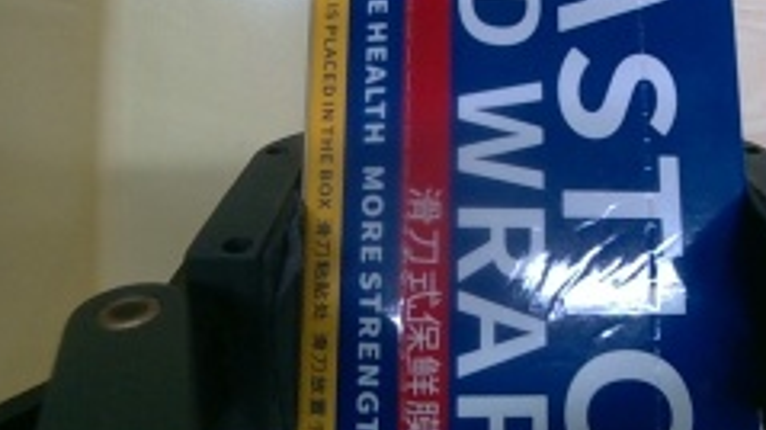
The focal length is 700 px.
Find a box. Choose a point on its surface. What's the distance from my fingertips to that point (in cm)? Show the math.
Where the fingertips would meet: pixel (495, 184), depth ≈ 11.4 cm
Box: pixel (524, 348), depth ≈ 8.0 cm
Forward = object depth − fingertip depth = 8.0 − 11.4 = -3.4 cm
Right of the fingertips ≈ 0.1 cm
Down from the fingertips ≈ 1.7 cm
Straight-line distance = √(forward² + right² + down²) = √((-3.4)² + 0.1² + 1.7²) = 3.8 cm
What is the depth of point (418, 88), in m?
0.09
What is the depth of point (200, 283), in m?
0.07
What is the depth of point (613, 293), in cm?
8.2
